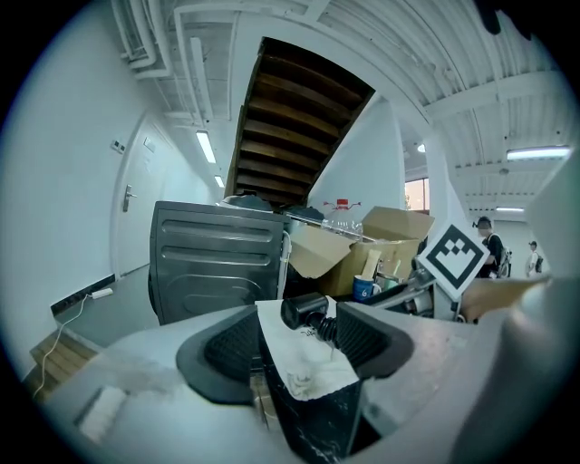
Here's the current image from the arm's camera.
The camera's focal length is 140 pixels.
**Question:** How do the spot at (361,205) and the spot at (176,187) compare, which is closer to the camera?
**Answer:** the spot at (361,205)

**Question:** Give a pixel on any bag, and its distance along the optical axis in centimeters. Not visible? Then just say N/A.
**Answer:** (304,362), 18.1 centimetres

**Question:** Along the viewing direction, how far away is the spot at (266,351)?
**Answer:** around 20.6 centimetres

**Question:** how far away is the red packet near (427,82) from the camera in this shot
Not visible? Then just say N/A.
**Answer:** N/A

